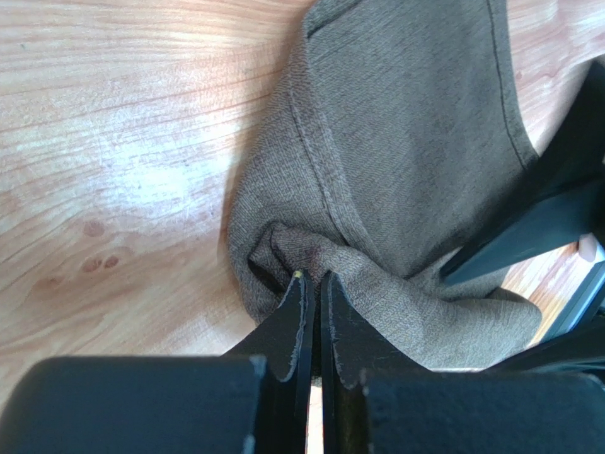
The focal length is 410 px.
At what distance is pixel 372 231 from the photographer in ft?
0.636

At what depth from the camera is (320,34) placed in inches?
6.36

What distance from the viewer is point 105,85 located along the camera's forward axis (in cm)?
11.7

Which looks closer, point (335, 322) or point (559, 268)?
point (335, 322)

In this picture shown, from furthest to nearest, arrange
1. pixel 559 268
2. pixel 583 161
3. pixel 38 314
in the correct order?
1. pixel 559 268
2. pixel 583 161
3. pixel 38 314

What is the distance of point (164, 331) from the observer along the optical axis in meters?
0.140

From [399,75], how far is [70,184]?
0.485 ft

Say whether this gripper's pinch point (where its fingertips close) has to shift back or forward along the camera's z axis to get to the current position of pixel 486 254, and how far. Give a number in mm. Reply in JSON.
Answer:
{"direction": "forward", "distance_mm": 44}

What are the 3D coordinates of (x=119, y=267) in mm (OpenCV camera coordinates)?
(-56, 12, 127)

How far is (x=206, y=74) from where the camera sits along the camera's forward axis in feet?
0.441

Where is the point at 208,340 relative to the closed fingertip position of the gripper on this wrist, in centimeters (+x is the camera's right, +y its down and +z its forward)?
(-4.0, 2.2, 0.3)

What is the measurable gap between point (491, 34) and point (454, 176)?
8.7 cm

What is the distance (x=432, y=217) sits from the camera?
0.739 feet

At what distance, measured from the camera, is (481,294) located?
27.3cm

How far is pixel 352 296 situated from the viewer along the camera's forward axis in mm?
165

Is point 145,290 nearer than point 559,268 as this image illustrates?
Yes

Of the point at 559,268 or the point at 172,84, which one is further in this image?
the point at 559,268

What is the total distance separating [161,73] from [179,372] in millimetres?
114

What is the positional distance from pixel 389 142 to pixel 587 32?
277 millimetres

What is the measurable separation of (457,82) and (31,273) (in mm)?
213

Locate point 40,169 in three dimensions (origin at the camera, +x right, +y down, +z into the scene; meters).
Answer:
(-0.069, -0.015, 0.110)

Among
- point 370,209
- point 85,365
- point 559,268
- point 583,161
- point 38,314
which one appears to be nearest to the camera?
point 85,365

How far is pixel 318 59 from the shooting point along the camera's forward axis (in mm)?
163

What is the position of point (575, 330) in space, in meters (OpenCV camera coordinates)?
(0.104, 0.039, 0.149)

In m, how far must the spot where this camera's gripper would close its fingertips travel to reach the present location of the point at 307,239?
0.019

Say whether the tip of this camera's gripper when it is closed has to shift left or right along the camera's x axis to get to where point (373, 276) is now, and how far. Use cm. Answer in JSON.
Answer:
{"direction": "right", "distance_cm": 2.5}

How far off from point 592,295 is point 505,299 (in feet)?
0.957
